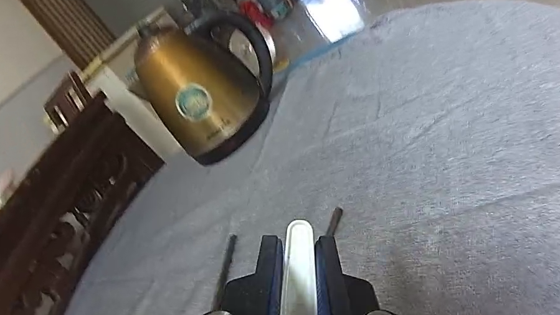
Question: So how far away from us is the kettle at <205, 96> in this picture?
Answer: It's about 52.7 centimetres away.

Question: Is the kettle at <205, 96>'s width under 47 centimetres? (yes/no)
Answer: yes

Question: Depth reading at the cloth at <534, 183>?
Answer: 22.6 centimetres, roughly.

